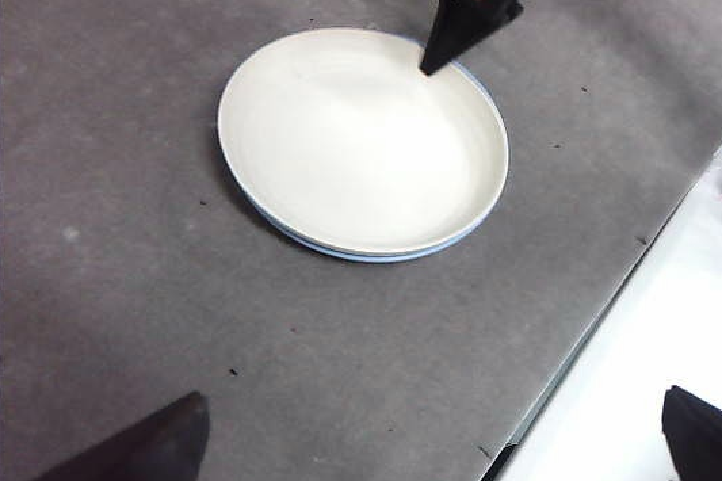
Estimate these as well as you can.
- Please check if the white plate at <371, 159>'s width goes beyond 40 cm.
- No.
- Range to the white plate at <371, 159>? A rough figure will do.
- 0.46 m.
